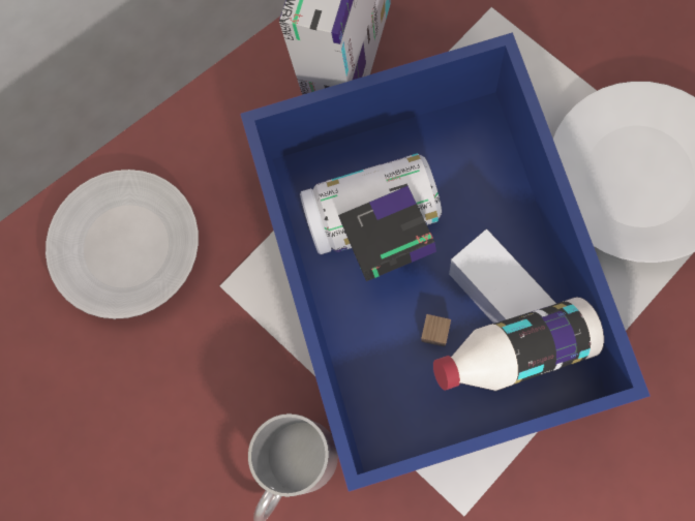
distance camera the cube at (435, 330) approx. 931 millimetres
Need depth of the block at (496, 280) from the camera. approx. 894 millimetres
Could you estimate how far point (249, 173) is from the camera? approx. 1024 millimetres
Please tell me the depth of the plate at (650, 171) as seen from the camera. approx. 980 millimetres
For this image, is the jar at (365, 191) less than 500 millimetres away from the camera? no
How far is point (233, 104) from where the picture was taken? approx. 1046 millimetres
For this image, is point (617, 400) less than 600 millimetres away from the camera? no
